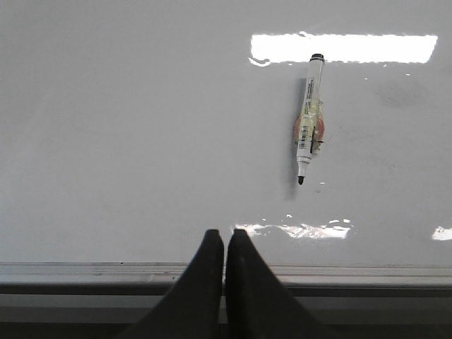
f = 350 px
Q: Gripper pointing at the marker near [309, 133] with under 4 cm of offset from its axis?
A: no
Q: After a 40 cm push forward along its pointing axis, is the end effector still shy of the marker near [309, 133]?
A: no
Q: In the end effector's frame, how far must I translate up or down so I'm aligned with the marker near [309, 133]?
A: 2.6 cm down
